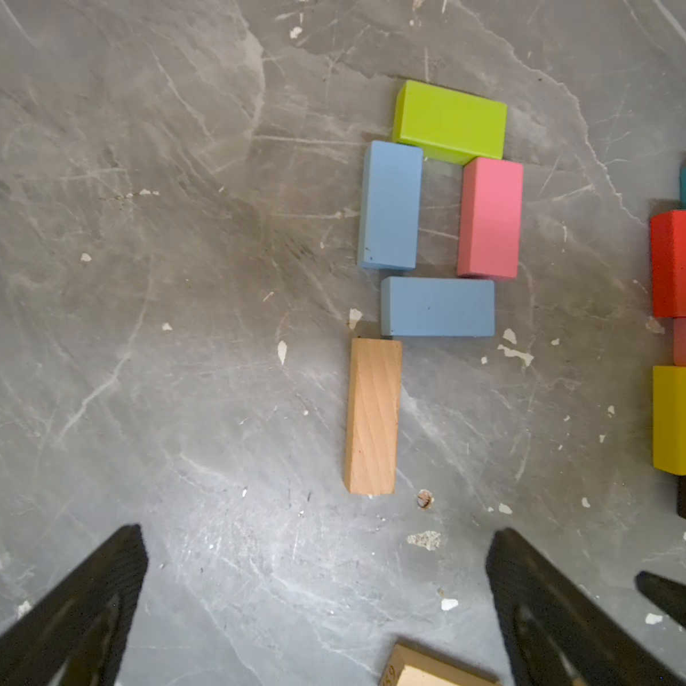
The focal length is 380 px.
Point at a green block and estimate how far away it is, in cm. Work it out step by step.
Position in the image: (450, 122)
Edge pixels: (395, 112), (504, 140)
Span in pixels = √((504 - 395)² + (140 - 112)²) = 113 px
True span ≈ 6.3 cm
Distance = focal length · true span / span in pixels = 380 · 6.3 / 113 = 21.2 cm
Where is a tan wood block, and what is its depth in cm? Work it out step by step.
Position in the image: (373, 416)
Edge pixels: (347, 415), (399, 418)
Span in pixels = √((399 - 347)² + (418 - 415)²) = 52 px
True span ≈ 2.7 cm
Distance = focal length · true span / span in pixels = 380 · 2.7 / 52 = 19.7 cm
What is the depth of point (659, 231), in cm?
23.7
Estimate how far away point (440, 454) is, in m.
0.221
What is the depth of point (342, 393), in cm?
21.2
